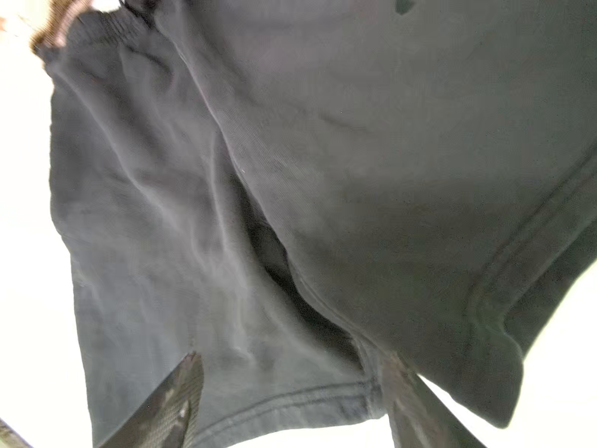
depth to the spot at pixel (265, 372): 180 mm
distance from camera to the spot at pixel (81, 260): 242 mm
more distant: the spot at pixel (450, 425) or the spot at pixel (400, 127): the spot at pixel (400, 127)
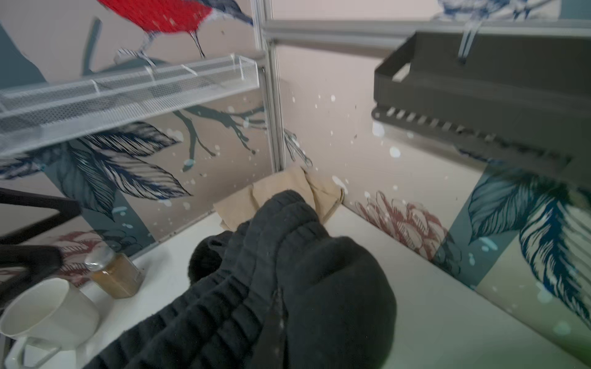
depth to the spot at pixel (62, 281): 363 mm
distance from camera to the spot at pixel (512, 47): 239 mm
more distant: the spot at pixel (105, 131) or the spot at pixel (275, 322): the spot at pixel (105, 131)
